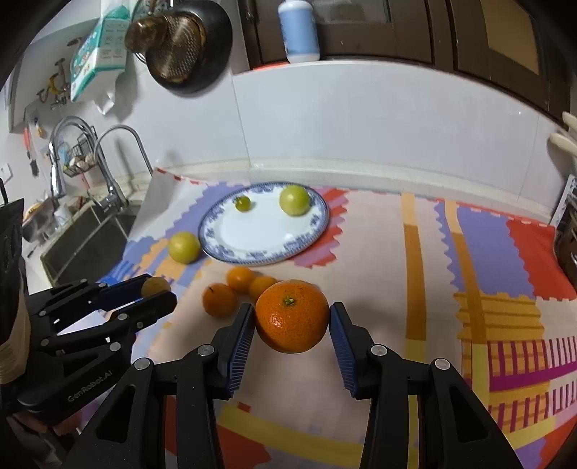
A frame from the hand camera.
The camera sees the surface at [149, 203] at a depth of 42.8cm.
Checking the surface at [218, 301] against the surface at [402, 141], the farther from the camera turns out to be the surface at [402, 141].
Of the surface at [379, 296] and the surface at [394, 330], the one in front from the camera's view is the surface at [394, 330].
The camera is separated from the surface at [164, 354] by 21.0cm.
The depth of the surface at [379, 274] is 26.3cm.
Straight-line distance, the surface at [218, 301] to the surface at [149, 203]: 35.9cm.
